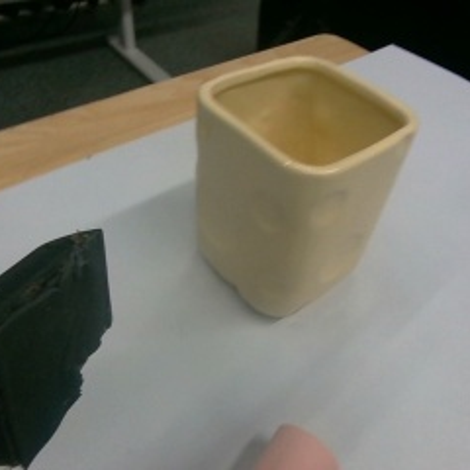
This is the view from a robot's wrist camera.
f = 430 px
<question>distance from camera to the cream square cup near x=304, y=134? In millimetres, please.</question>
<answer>Its depth is about 249 mm.</answer>
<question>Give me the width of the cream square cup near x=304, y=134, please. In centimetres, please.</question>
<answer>Around 9.7 cm across.</answer>
